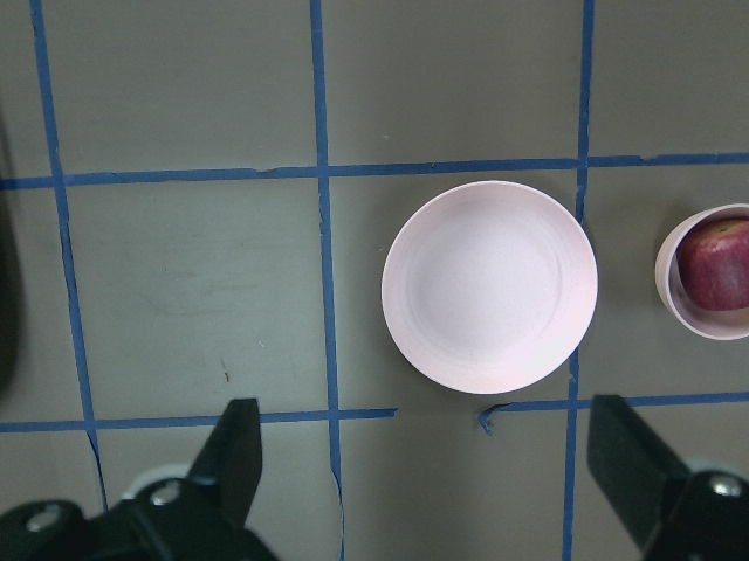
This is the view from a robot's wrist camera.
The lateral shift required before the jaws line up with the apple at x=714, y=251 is 26.3 centimetres right.
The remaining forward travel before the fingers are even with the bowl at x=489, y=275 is 36.1 centimetres.
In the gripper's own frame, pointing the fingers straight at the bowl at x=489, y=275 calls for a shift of 8.0 centimetres right and 3.3 centimetres down.
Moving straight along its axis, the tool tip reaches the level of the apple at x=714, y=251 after 31.8 centimetres.
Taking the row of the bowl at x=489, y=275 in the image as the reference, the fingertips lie below it.
